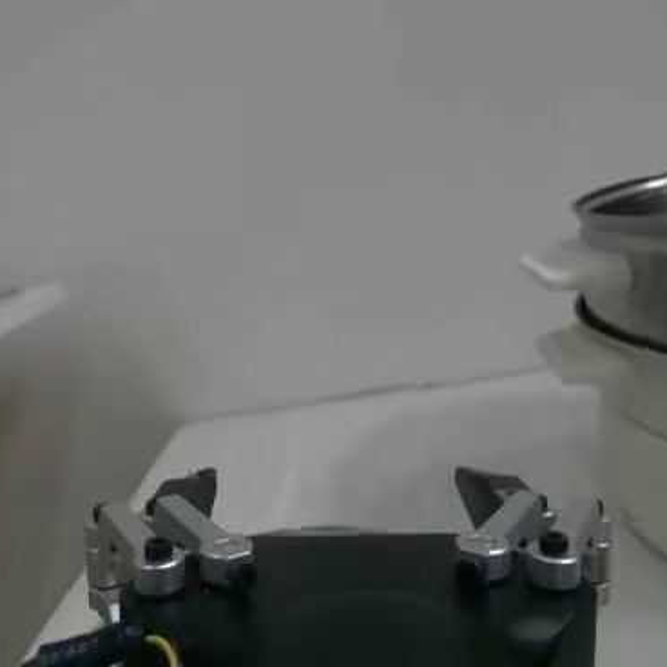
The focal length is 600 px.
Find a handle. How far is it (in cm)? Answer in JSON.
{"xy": [573, 267], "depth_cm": 34.7}
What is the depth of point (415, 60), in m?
0.617
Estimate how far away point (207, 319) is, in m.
0.723
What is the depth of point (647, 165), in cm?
62.9
